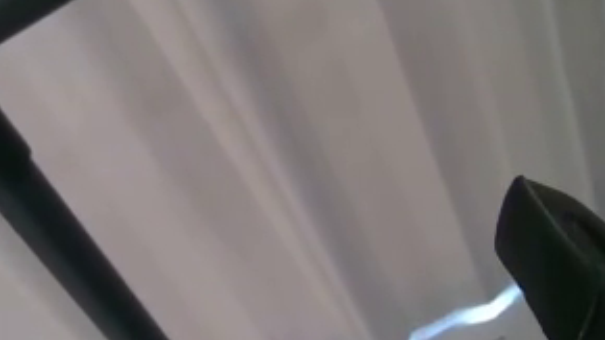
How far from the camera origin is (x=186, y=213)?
1.058 m

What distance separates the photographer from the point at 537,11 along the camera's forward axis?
102.9 centimetres

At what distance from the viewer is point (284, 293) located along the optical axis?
1205 millimetres

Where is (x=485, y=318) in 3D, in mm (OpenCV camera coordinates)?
(350, 295, 1374)

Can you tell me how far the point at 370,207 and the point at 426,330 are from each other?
1.119 feet

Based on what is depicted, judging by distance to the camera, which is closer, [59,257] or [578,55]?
[59,257]

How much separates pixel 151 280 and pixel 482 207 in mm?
594

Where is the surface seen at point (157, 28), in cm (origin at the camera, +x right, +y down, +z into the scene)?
(-19.8, -19.0, 90.6)

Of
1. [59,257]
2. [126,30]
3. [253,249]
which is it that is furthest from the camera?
[253,249]

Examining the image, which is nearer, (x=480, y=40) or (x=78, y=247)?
(x=78, y=247)

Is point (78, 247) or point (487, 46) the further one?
point (487, 46)

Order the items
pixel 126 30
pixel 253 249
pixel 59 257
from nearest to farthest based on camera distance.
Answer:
pixel 59 257 → pixel 126 30 → pixel 253 249

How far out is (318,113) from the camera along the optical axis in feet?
3.471

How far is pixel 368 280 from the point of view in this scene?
1.220m

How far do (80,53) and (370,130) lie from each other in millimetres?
469

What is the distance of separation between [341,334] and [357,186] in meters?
0.314

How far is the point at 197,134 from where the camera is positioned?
1.001 meters

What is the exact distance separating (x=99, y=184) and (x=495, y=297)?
0.810 m

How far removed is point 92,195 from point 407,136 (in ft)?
1.665

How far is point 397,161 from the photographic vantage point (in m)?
1.156

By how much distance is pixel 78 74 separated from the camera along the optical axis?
895 millimetres

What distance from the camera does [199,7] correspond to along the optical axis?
0.892 meters

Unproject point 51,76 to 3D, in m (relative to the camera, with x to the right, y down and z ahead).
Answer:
(-0.342, -0.128, 0.884)
